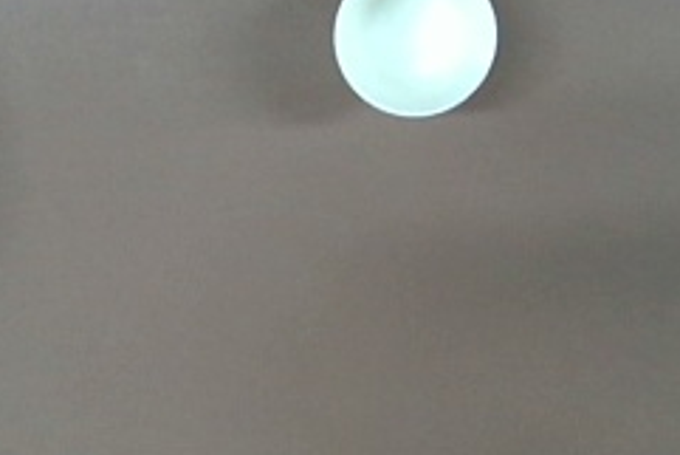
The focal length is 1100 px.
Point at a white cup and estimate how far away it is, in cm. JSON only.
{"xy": [416, 32], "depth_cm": 56.2}
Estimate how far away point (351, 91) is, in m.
0.610
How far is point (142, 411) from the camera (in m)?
0.634
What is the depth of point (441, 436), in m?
0.628
